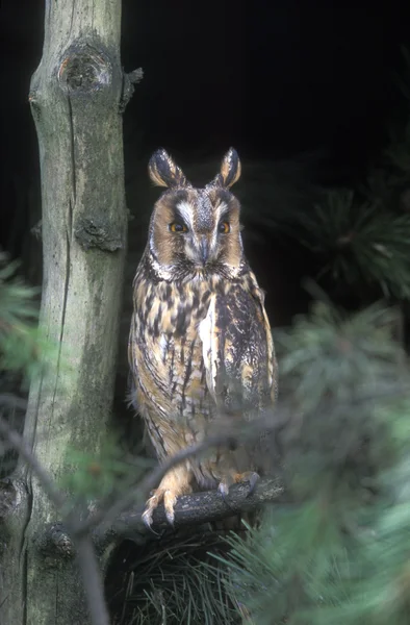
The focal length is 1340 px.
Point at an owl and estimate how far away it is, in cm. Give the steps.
Pixel: (197, 332)
Edges: (162, 151), (172, 523)
Size in pixels = sqrt((172 - 162)^2 + (523 - 151)^2) = 372 px
Real size: about 32.0 cm
Depth = focal length * real size / size in pixels = 1340 * 32.0 / 372 = 115.3 cm
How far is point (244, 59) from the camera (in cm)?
136.4
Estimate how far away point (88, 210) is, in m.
1.10
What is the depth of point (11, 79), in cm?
136.7
